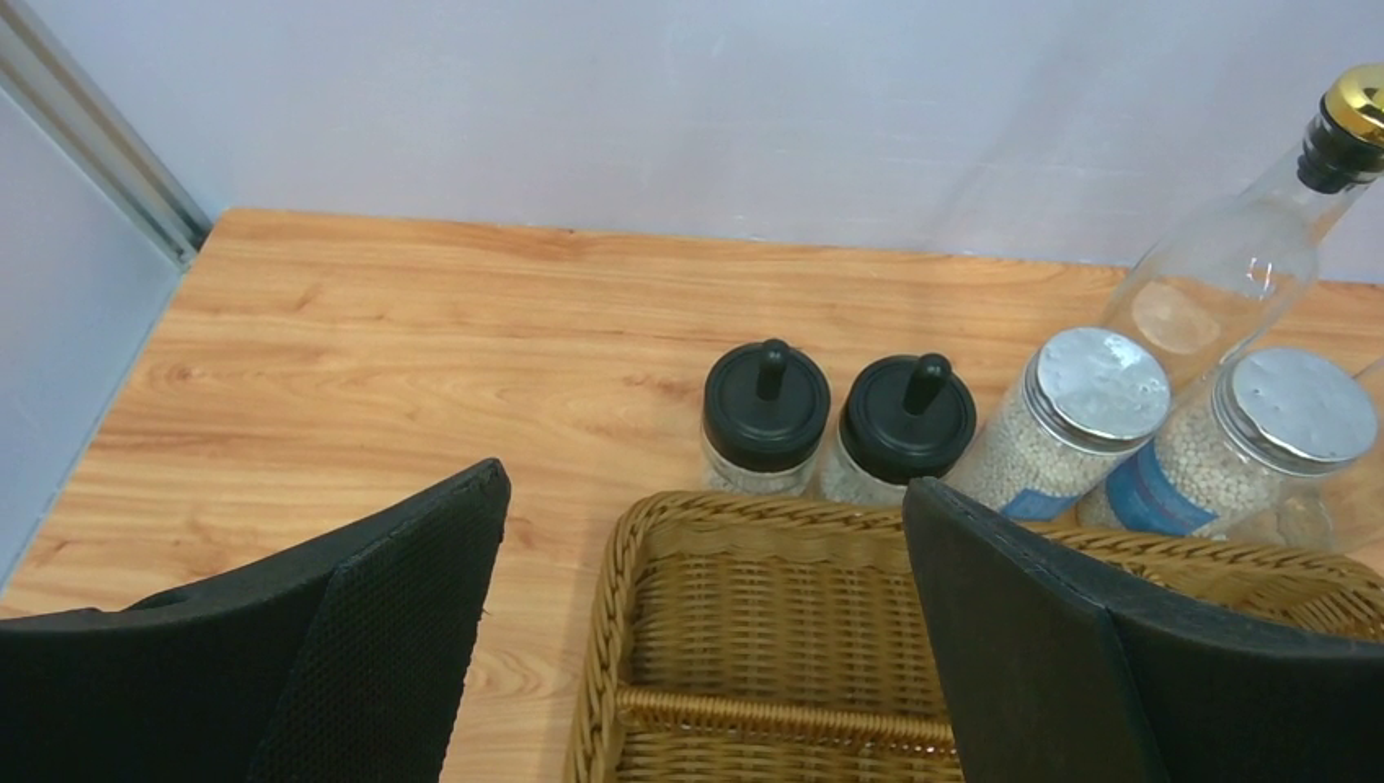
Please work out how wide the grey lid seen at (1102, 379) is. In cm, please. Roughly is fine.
About 5 cm

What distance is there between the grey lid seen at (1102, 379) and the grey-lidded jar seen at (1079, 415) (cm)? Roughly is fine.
About 2 cm

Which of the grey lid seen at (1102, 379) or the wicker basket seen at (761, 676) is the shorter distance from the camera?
The grey lid

